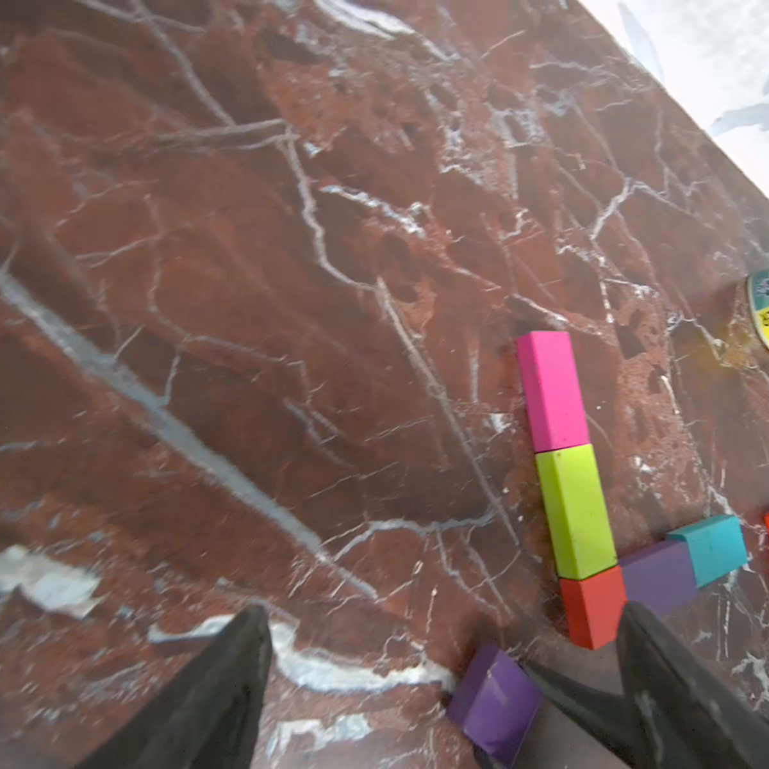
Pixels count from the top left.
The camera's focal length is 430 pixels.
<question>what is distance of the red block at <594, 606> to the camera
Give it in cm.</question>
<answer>21 cm.</answer>
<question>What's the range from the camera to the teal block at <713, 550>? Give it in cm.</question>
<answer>27 cm.</answer>
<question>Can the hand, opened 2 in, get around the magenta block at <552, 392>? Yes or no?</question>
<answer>Yes.</answer>
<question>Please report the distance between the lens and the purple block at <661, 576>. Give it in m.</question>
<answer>0.24 m.</answer>
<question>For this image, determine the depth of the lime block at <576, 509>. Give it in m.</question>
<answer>0.22 m.</answer>
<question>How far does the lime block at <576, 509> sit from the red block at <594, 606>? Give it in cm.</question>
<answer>4 cm.</answer>
